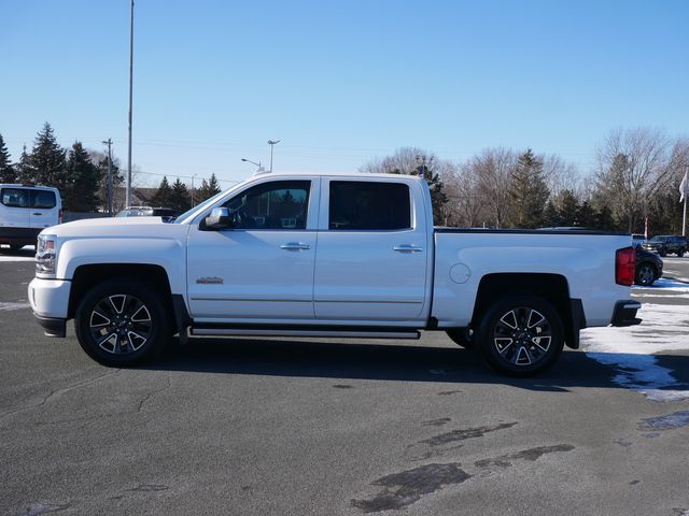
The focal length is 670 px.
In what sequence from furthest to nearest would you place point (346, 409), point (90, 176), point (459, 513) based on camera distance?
point (90, 176)
point (346, 409)
point (459, 513)

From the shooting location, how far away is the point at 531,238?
6.98 meters

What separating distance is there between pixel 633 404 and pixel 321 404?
2886 millimetres

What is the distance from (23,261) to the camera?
1994 cm

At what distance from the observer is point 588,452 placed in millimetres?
4875

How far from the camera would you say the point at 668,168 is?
7238cm

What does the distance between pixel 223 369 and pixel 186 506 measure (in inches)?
132

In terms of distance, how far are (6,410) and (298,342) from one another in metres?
4.03

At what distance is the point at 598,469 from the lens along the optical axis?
4543mm

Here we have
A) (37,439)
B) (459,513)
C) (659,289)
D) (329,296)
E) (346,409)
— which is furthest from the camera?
(659,289)

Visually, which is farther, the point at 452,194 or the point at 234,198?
the point at 452,194

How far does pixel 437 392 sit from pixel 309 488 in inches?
102

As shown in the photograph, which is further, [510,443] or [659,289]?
[659,289]

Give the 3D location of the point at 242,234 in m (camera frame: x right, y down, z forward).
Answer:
(-1.04, -0.24, 6.91)

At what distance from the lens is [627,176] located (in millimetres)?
72938

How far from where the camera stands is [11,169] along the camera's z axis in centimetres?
7388

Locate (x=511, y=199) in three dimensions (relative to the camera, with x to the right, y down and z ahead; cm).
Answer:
(1759, -617, 7094)

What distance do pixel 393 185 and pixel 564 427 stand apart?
120 inches

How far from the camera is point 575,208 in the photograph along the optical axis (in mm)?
70750

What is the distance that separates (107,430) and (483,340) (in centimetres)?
379

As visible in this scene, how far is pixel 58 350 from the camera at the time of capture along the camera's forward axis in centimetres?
764

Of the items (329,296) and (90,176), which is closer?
(329,296)

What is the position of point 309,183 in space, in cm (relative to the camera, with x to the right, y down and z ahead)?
(-37, -79, 712)
